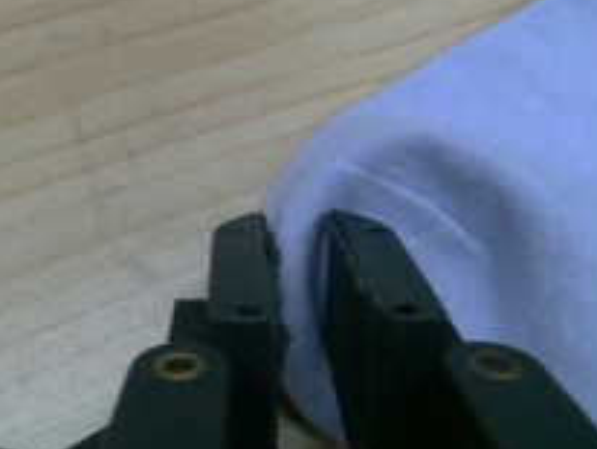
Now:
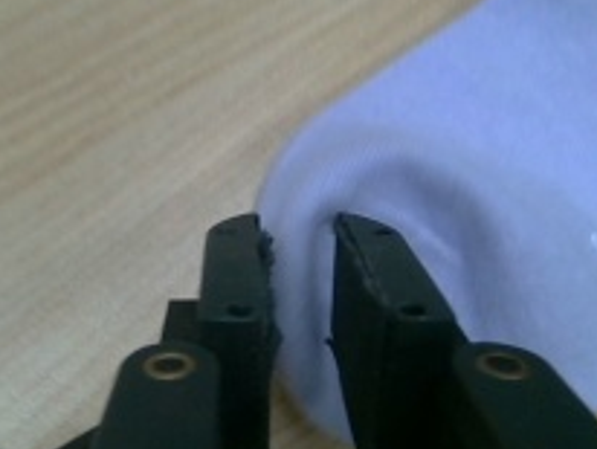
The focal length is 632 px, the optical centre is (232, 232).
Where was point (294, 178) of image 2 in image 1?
moved
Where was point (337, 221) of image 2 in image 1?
moved
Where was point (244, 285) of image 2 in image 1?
on the gripper
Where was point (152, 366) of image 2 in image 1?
on the gripper
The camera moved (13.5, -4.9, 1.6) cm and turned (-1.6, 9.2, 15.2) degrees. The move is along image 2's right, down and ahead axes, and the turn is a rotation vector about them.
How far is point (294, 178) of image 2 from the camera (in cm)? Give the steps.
In image 1: it moved, so can't triangulate
Depth ~ 11.9 cm
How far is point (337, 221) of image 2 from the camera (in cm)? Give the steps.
In image 1: it moved, so can't triangulate
Depth ~ 10.1 cm
